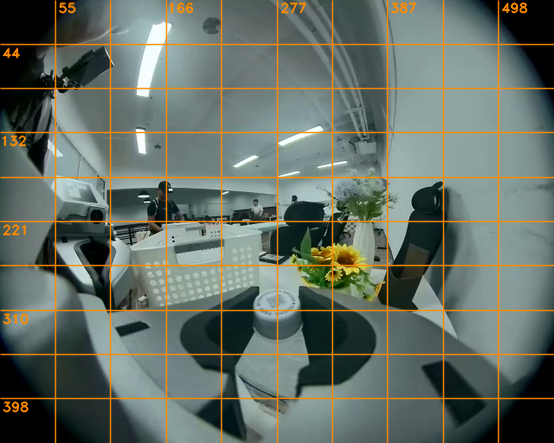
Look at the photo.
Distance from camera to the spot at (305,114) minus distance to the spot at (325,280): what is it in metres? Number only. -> 2.59
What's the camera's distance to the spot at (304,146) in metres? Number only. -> 4.55
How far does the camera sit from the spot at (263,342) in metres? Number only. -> 0.22
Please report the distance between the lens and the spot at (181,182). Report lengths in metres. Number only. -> 4.15
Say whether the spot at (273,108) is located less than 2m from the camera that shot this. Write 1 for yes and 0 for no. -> 0
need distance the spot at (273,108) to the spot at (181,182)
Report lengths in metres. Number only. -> 4.08
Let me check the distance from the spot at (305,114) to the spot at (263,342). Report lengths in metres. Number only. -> 4.18
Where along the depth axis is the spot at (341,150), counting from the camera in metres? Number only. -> 4.62
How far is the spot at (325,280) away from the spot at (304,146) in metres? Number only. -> 5.34
